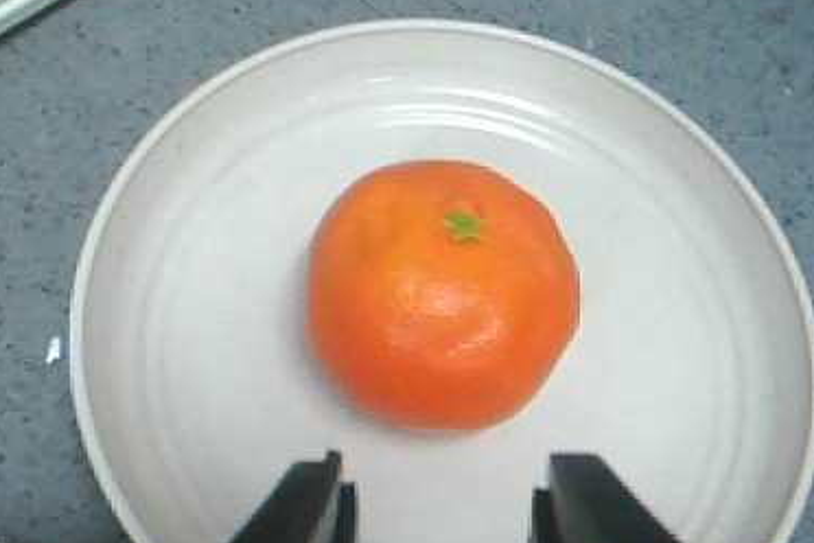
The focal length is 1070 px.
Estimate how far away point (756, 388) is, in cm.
30.4
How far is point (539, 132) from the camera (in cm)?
34.1
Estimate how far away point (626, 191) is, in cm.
33.9
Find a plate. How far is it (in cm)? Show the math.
Pixel: (180, 434)
Endpoints: (129, 534), (747, 182)
Size in the image = sqrt((747 - 129)^2 + (534 - 182)^2) = 711 px
Physical size ≈ 19.7 cm
Depth = focal length * physical size / size in the image = 1070 * 19.7 / 711 = 29.6 cm
